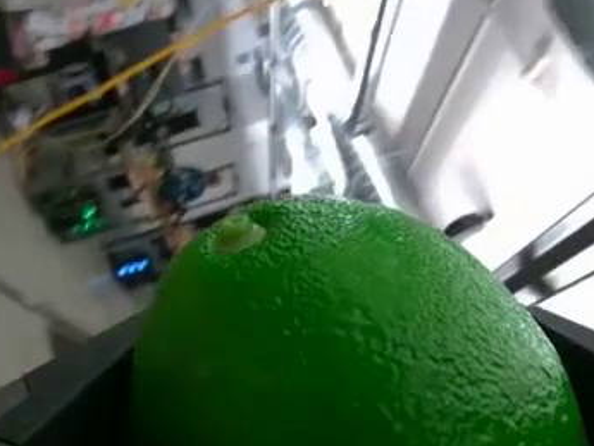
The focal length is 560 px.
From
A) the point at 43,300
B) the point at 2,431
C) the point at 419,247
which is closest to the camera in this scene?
the point at 2,431

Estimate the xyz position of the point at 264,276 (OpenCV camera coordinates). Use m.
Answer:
(-0.004, 0.007, 0.074)

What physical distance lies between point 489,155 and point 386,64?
1.319m

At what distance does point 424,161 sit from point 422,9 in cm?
119.4

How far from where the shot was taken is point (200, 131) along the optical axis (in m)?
5.153

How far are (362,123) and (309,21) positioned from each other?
40.87 inches

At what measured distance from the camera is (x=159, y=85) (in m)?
4.503

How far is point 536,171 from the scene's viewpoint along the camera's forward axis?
3.151 metres

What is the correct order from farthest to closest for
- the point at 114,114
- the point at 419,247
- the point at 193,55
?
the point at 193,55, the point at 114,114, the point at 419,247

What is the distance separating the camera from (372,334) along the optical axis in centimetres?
6.9

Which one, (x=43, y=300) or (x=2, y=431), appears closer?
(x=2, y=431)

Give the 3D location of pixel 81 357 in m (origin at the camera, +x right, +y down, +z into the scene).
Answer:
(-0.032, 0.020, 0.081)

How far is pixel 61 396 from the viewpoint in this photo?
6.9cm

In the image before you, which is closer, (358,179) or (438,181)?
(438,181)

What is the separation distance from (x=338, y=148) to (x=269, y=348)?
5161 mm

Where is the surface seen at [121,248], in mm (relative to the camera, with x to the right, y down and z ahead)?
(-1704, 252, 5365)

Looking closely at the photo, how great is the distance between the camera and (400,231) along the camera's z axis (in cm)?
8.2

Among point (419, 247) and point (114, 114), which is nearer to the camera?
point (419, 247)

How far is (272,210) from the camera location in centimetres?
8.5

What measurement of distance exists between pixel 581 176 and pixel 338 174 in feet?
9.015

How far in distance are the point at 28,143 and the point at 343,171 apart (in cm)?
269.4

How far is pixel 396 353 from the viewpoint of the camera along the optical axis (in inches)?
2.67

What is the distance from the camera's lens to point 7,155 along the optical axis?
13.005ft
